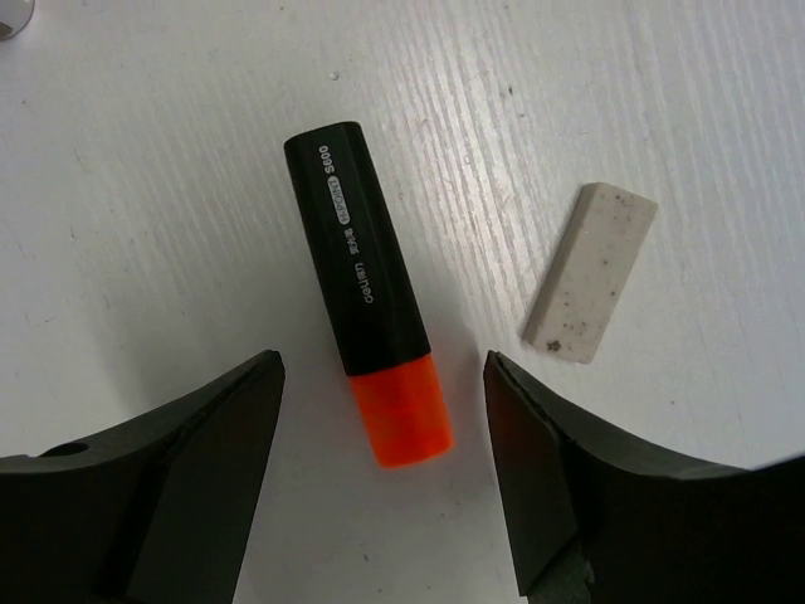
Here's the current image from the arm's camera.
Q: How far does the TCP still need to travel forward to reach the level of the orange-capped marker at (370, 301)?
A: 1.2 centimeters
